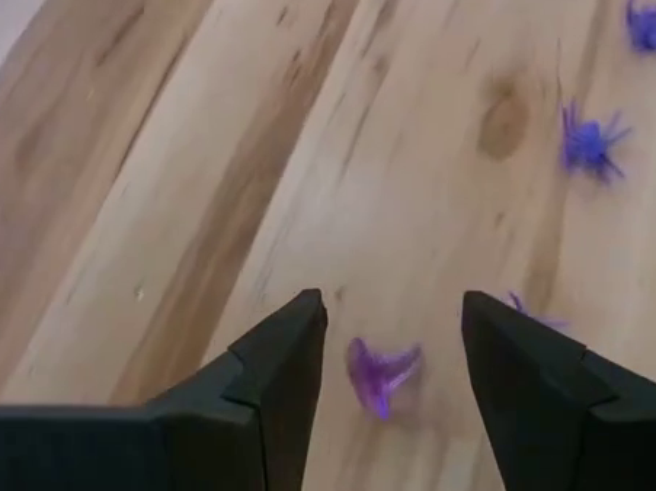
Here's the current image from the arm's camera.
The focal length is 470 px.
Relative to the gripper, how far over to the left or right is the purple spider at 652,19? Right by 114 millimetres.
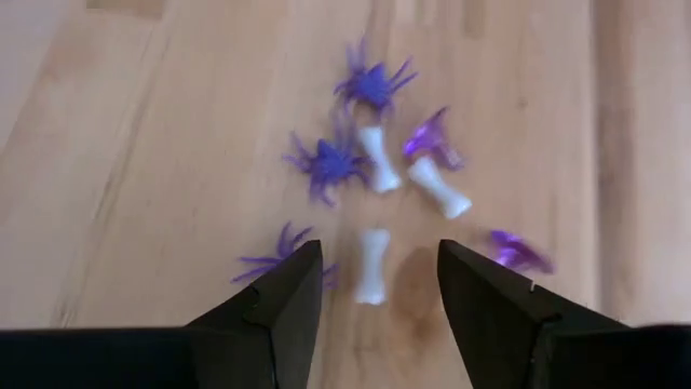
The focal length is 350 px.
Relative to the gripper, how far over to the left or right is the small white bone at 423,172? Right by 16 millimetres.
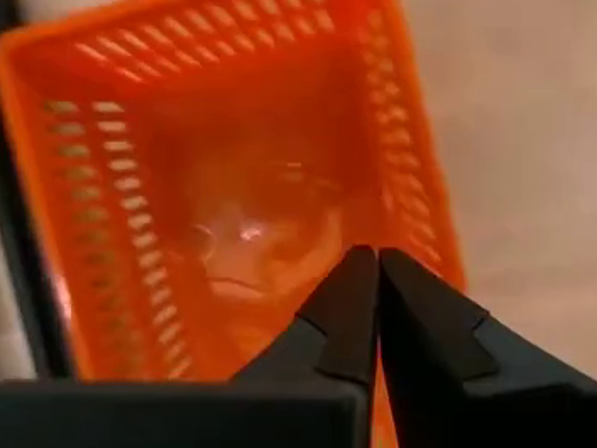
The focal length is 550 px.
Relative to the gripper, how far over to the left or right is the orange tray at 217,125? Left by 53 millimetres.
